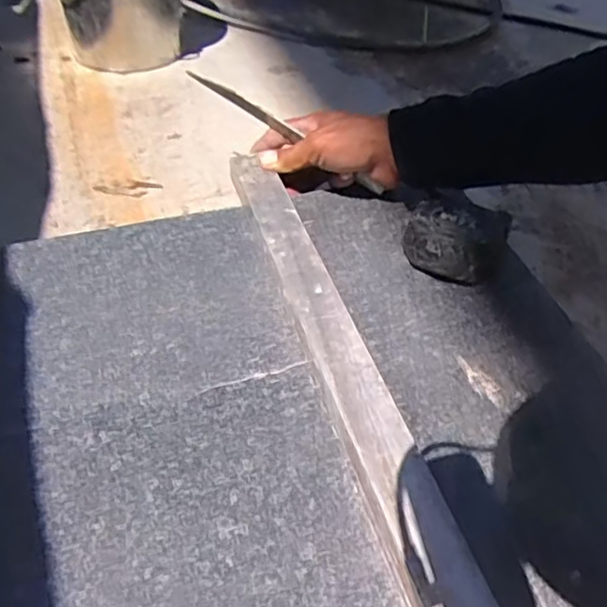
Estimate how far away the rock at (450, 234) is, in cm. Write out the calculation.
Edges: (406, 222), (501, 258)
Physical size ~ 8.8 cm
Size in the image = sqrt((501 - 406)**2 + (258 - 222)**2) = 102 px
Focal length ~ 630 px
Depth = focal length * physical size / size in the image = 630 * 8.8 / 102 = 54.4 cm
